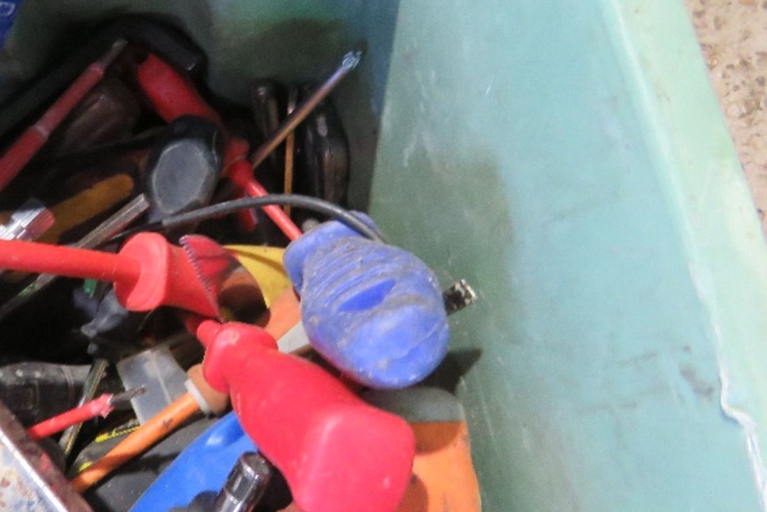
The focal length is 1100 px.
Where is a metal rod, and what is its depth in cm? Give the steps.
Position in the image: (306, 108)
Opposite edges: (251, 164), (360, 52)
Size in the image = √((360 - 251)² + (164 - 52)²) = 156 px
Actual size ≈ 6.2 cm
Depth = focal length · actual size / size in the image = 1100 · 6.2 / 156 = 43.7 cm
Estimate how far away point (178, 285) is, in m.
0.379
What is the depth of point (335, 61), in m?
0.447
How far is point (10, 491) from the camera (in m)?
0.339
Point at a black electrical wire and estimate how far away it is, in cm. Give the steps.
Position in the image: (273, 200)
Opposite edges: (148, 226), (381, 234)
Size in the image = √((381 - 148)² + (234 - 226)²) = 233 px
Actual size ≈ 8.6 cm
Depth = focal length · actual size / size in the image = 1100 · 8.6 / 233 = 40.6 cm
